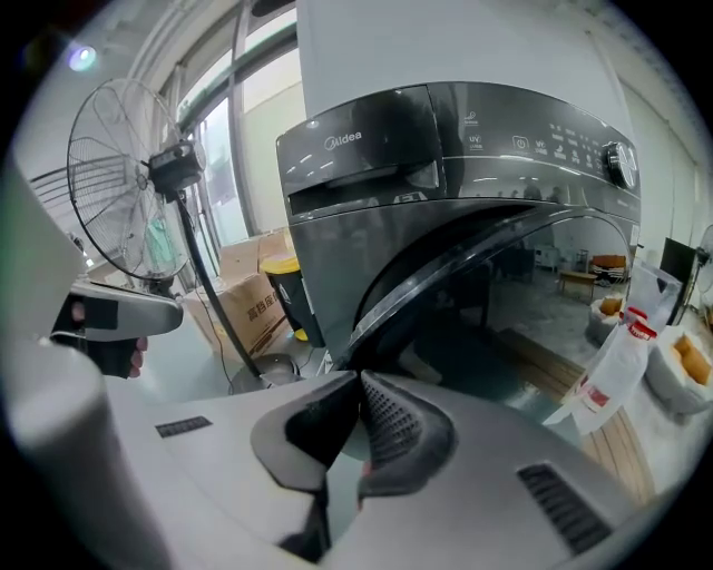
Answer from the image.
how far is it the spot at x=284, y=315 to the spot at x=309, y=245
[cm]
=> 120.6 centimetres
how far is it the spot at x=388, y=205 to the spot at x=427, y=193
[cm]
=> 4.3 centimetres
how far is it the spot at x=397, y=189 to the spot at x=411, y=196
[cm]
=> 1.7 centimetres
The spot at x=397, y=189 is how far from the camera? [cm]
=> 16.3 centimetres
